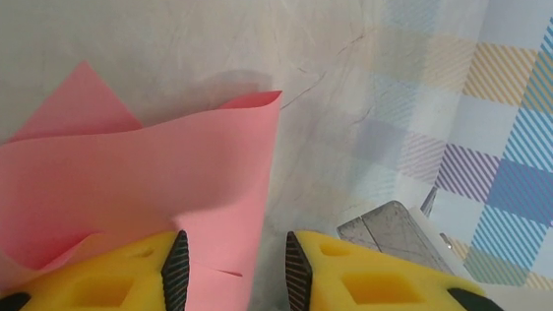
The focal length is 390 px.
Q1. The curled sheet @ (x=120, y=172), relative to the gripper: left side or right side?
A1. left

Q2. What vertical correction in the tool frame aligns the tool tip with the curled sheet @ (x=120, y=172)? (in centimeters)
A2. up 3

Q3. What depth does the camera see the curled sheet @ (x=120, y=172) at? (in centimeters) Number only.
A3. 8

